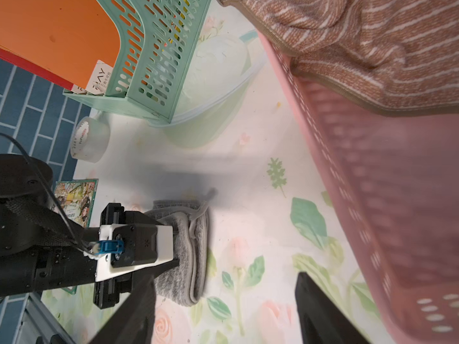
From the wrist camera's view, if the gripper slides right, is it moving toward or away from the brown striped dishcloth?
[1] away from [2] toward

2

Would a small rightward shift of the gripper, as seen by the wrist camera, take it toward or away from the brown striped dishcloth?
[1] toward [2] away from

1

